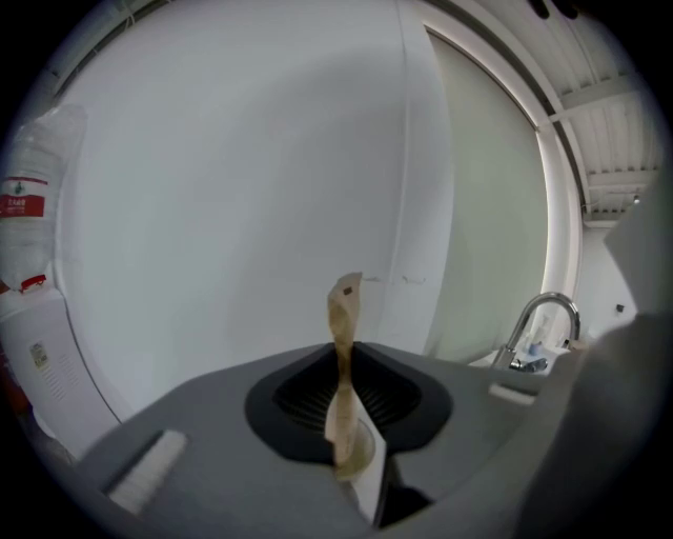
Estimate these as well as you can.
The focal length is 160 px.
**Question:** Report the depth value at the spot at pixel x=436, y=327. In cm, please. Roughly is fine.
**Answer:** 24 cm

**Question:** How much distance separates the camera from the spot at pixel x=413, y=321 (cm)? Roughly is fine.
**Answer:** 22 cm

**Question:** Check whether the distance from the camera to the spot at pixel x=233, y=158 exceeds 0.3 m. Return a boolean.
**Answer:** false

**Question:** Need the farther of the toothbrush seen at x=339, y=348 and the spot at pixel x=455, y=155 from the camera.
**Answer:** the spot at pixel x=455, y=155

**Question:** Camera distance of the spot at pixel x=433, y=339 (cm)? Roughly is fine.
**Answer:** 24 cm

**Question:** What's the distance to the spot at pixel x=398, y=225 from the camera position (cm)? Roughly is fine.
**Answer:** 19 cm

